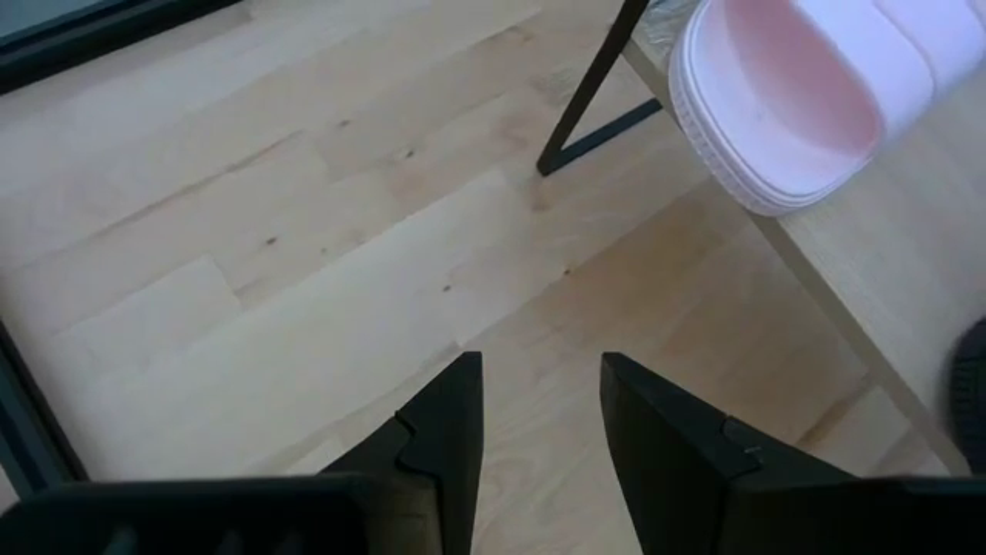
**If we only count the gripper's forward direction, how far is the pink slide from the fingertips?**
about 11.5cm

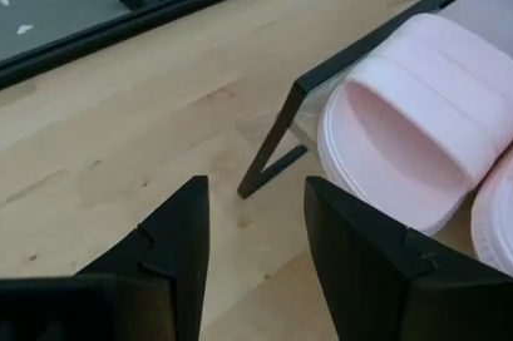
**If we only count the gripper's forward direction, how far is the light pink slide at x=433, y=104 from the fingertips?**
about 11.8cm

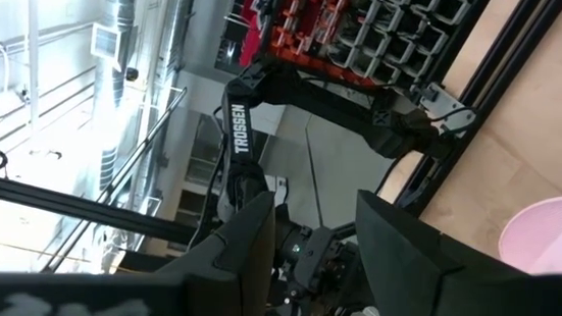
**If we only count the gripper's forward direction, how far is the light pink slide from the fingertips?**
about 12.4cm

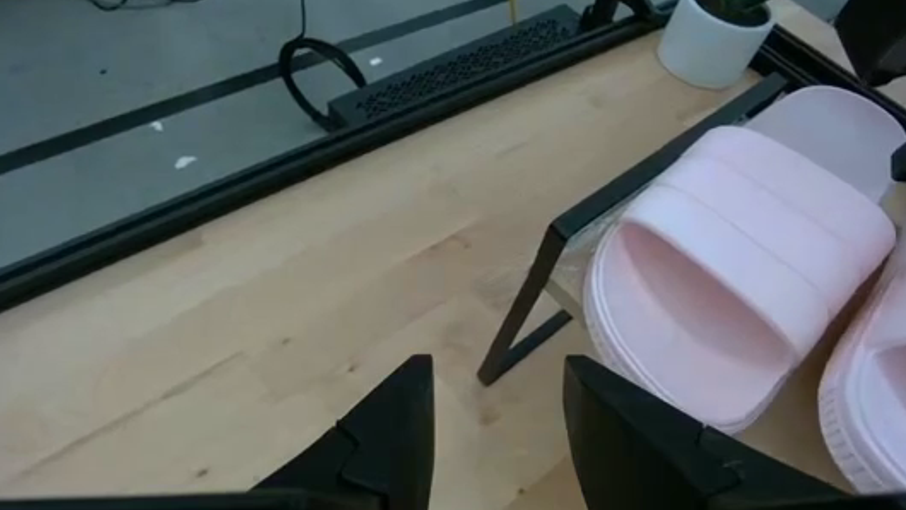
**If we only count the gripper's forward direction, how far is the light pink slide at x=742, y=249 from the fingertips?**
about 11.9cm

